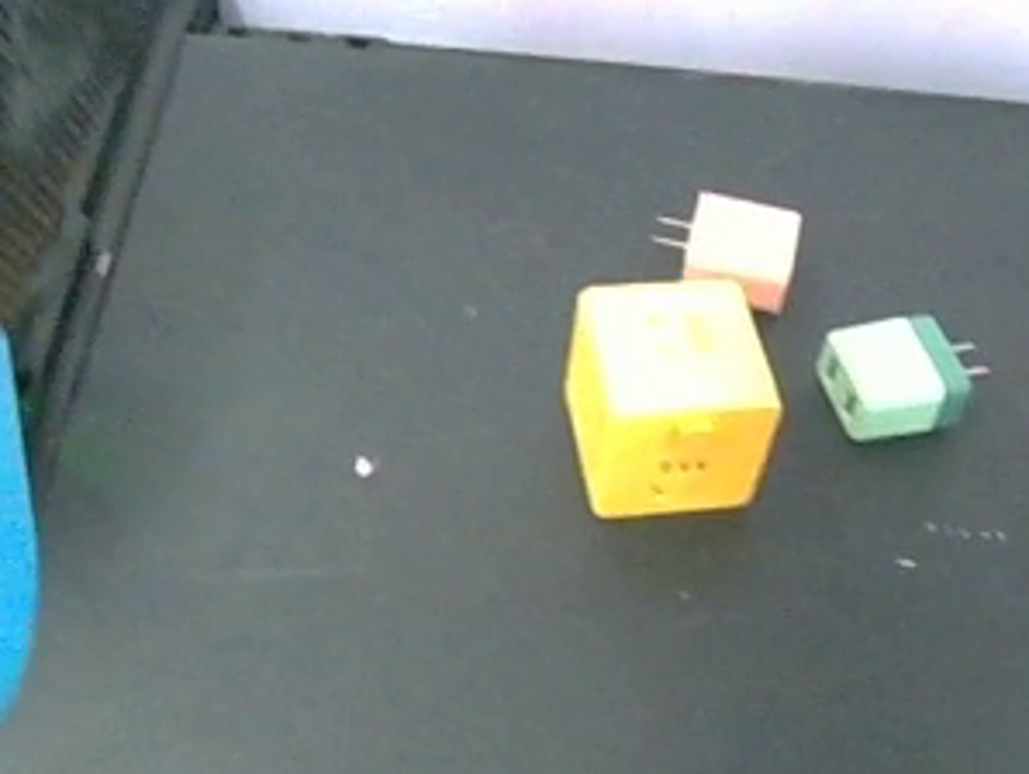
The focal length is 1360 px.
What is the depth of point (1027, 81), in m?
0.717
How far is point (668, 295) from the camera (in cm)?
47.8
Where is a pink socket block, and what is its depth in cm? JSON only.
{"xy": [737, 240], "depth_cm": 54.9}
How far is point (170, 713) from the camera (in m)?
0.431
